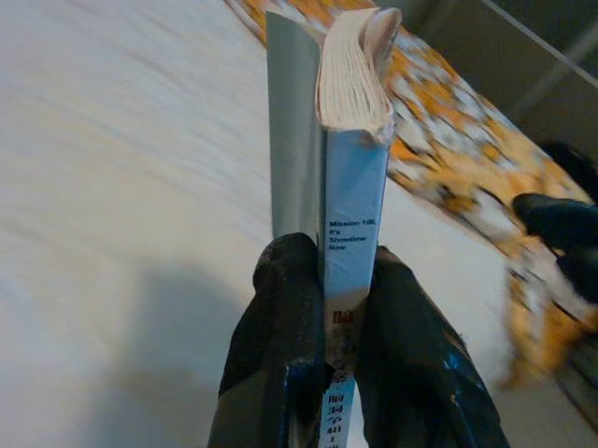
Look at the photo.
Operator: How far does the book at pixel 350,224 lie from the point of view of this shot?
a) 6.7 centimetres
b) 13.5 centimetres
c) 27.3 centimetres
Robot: a
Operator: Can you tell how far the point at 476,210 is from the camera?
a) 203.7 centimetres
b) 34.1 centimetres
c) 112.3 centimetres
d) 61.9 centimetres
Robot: d
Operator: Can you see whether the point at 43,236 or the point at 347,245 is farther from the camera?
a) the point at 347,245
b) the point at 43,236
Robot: b
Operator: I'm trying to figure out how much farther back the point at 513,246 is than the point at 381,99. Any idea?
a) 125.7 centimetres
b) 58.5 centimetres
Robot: b
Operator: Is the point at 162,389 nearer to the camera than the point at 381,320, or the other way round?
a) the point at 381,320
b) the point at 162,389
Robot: a
